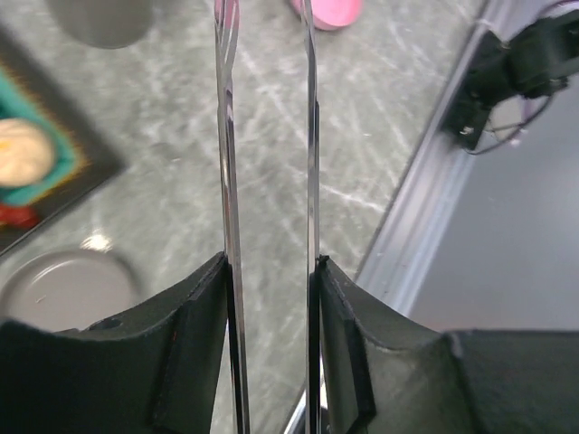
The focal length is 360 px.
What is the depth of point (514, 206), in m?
0.556
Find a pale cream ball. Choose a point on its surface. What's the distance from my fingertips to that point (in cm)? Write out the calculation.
Where the fingertips would meet: at (274, 261), depth ≈ 14.9 cm
Pale cream ball: at (27, 149), depth ≈ 29.6 cm
Ahead = object depth − fingertip depth = 29.6 − 14.9 = 14.7 cm
Right of the fingertips ≈ -21.4 cm
Down from the fingertips ≈ -7.7 cm
Total distance = √(ahead² + right² + down²) = √(14.7² + (-21.4)² + (-7.7)²) = 27.1 cm
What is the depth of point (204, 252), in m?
0.383
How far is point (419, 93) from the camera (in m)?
0.506
